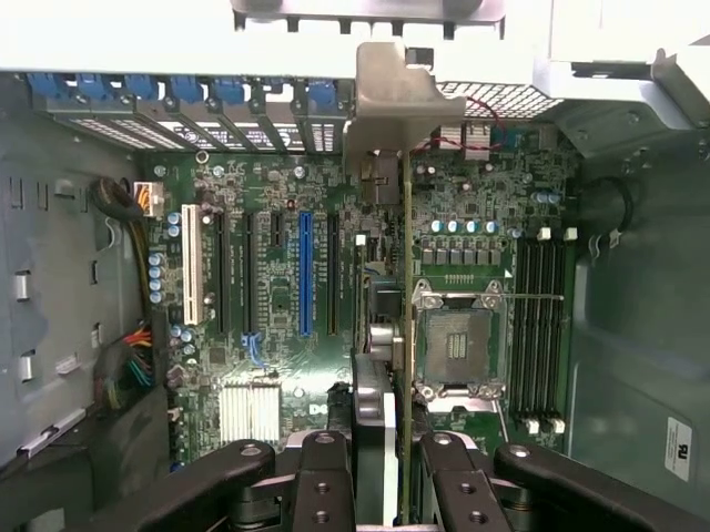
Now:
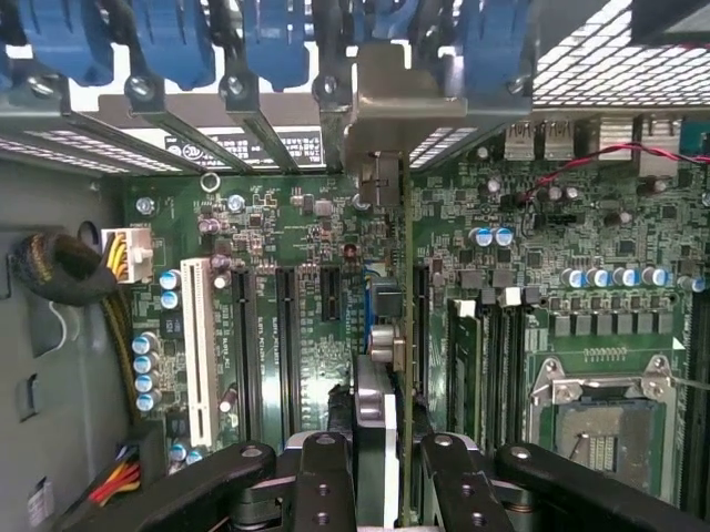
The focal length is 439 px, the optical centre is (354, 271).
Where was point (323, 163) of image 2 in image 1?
[273, 147]
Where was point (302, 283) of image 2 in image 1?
[259, 224]
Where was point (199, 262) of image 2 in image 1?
[193, 206]
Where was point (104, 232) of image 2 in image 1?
[135, 184]
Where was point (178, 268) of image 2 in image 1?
[179, 211]
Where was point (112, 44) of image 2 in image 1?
[158, 83]
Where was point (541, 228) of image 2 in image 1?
[416, 193]
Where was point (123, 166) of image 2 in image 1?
[150, 143]
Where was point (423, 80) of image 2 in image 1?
[297, 101]
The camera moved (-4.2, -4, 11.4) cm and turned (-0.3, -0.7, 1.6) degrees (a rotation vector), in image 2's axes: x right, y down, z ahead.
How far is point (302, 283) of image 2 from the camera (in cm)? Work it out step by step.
Same point in image 1: (259, 224)
Lens distortion: small
Corrected for the turn = (259, 224) rotated by (0.3, 0.7, -1.6) degrees = (263, 224)
Parallax in y = 224 - 283 = -59 px
Pixels from centre = 224 - 271 = -47 px
Depth = (focal length * move down - pixels from centre * move ahead) / parallax = (439 * (-4) - (-47) * 11.4) / (-59) = (-1756 - (-535.8)) / (-59) = -1220.2 / (-59) = 20.7 cm
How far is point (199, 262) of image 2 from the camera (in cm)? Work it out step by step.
Same point in image 1: (193, 206)
Lens distortion: small
Corrected for the turn = (193, 206) rotated by (0.3, 0.7, -1.6) degrees = (197, 208)
Parallax in y = 208 - 262 = -54 px
Pixels from centre = 208 - 271 = -63 px
Depth = (focal length * move down - pixels from centre * move ahead) / parallax = (439 * (-4) - (-63) * 11.4) / (-54) = (-1756 - (-718.2)) / (-54) = -1037.8 / (-54) = 19.2 cm
